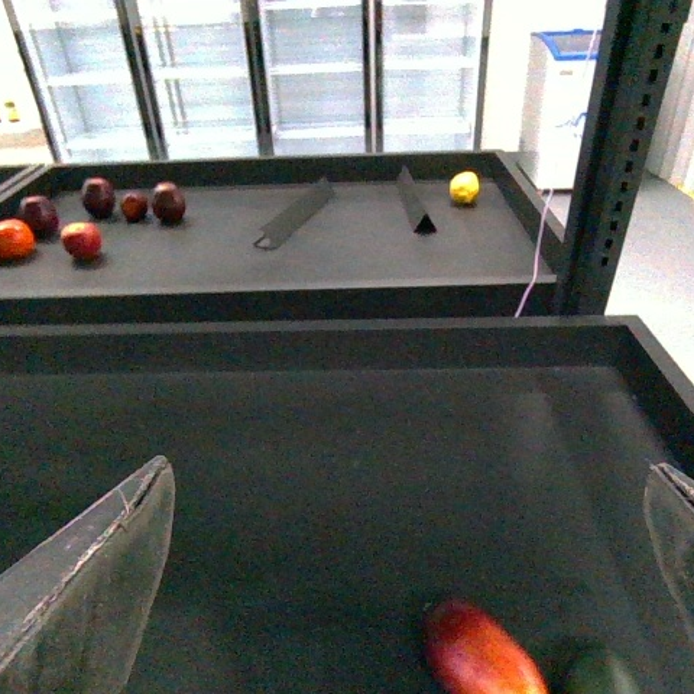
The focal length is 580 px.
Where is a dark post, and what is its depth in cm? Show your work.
Location: (622, 145)
Opposite edges: (584, 146), (645, 162)
Span in the image = sqrt((645 - 584)^2 + (162 - 146)^2) = 63 px
Actual span: about 7.5 cm
Distance = focal length * actual span / span in the image = 580 * 7.5 / 63 = 69.0 cm
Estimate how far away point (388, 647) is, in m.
0.471
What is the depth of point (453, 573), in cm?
53.4
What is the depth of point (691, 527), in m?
0.087
